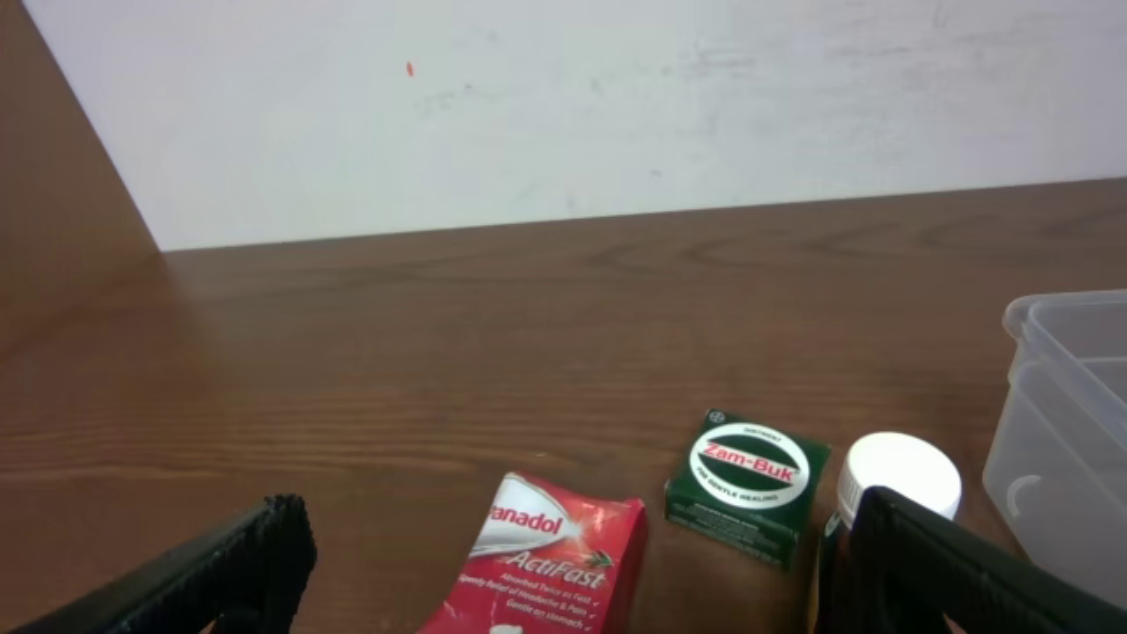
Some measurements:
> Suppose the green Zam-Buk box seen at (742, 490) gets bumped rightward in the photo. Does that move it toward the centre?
No.
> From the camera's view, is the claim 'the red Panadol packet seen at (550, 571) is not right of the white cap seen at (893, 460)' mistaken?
No.
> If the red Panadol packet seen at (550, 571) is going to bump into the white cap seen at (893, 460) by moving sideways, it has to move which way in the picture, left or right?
Right.
